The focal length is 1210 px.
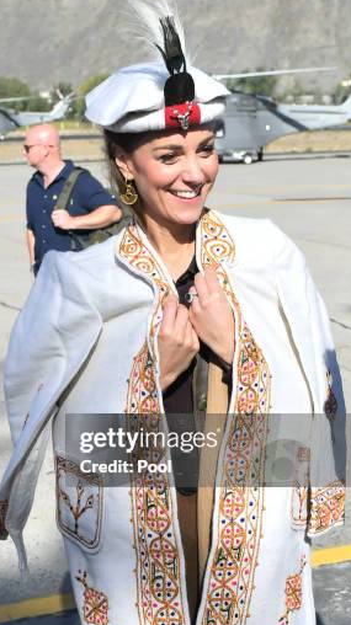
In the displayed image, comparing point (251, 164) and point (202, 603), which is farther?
point (251, 164)

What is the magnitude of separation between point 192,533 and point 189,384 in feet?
1.11

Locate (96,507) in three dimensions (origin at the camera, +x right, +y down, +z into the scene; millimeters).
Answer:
(-174, 431, 2664)

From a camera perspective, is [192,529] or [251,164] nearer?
[192,529]

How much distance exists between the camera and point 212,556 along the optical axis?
8.62ft

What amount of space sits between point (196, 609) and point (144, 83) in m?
1.19

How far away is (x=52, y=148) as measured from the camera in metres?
6.93

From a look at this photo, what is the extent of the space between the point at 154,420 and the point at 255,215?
17110 mm

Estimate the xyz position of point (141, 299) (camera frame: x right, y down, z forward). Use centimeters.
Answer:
(-8, -3, 267)

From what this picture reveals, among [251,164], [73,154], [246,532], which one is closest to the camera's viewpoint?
[246,532]

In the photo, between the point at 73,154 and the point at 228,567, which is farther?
the point at 73,154

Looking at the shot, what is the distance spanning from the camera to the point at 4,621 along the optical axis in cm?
449

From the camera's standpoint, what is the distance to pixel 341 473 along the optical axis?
282 centimetres

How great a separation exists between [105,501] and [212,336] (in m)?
0.43

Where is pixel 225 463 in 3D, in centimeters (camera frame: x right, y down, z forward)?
(11, 33, 265)

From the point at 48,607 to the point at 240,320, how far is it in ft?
7.67

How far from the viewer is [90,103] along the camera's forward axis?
109 inches

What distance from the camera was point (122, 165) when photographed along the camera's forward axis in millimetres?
2782

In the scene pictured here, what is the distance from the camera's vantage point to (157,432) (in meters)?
2.65

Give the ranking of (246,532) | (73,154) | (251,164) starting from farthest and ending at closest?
1. (73,154)
2. (251,164)
3. (246,532)

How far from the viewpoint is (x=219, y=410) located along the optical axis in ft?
8.85

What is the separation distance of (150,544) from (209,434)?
0.28 meters

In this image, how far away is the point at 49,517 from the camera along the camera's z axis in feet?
18.4
